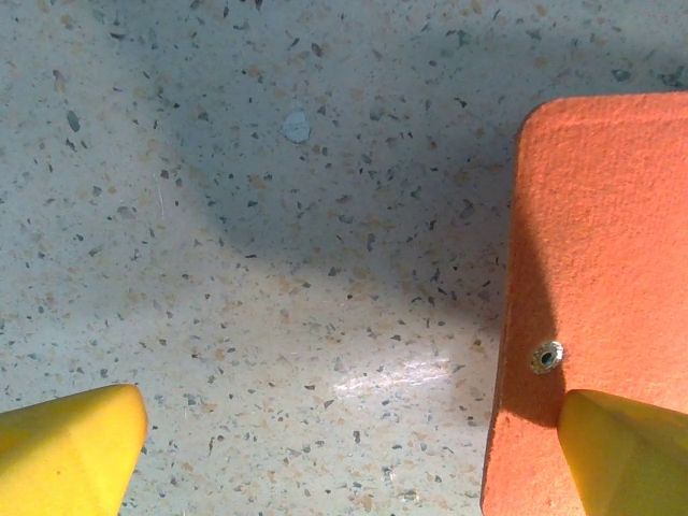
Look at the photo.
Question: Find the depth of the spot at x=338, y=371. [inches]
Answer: ~5 inches

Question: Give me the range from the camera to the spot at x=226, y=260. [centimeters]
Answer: ~12 centimeters

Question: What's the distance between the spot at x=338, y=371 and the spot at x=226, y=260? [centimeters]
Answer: ~5 centimeters

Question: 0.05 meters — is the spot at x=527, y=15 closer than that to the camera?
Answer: no

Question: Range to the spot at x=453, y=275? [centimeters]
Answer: ~12 centimeters

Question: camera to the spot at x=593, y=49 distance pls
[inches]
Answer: ~4 inches

